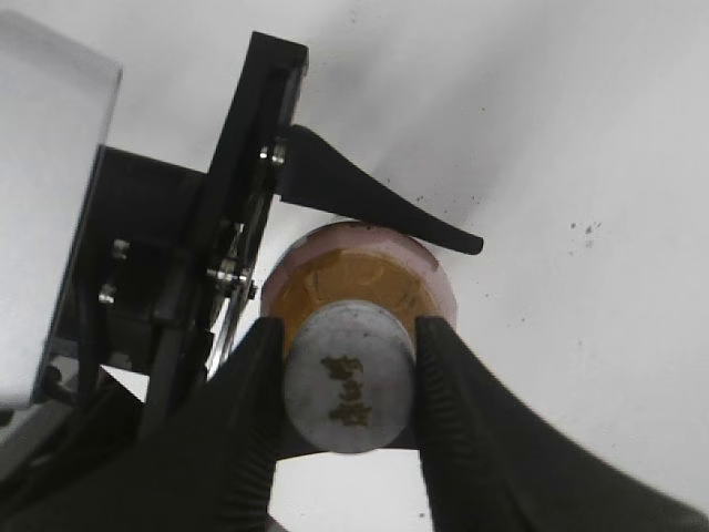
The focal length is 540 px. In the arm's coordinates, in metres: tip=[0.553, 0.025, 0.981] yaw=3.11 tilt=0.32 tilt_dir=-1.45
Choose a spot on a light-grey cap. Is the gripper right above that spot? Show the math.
Light-grey cap: pixel (347, 378)
Going straight down, the gripper lands at: (351, 360)
Error right in the image: about -0.001 m
Error up in the image: about -0.001 m
Image right, in the arm's axes = (cos(yaw), sin(yaw)) = (cos(3.11), sin(3.11)) = (-1.000, 0.032)
Image up, in the arm's axes = (-sin(yaw), cos(yaw)) = (-0.032, -1.000)
Move = error right * image right + error up * image up = -0.001 * (-1.000, 0.032) + (-0.001) * (-0.032, -1.000) = (0.001, 0.001) m
Target = tip + move = (0.553, 0.025) + (0.001, 0.001) = (0.554, 0.026) m
Distance to move = sqrt(0.001^2 + 0.001^2) = 0.001 m
Lined up (within 0.02 m)? 0.001 < 0.02, so yes
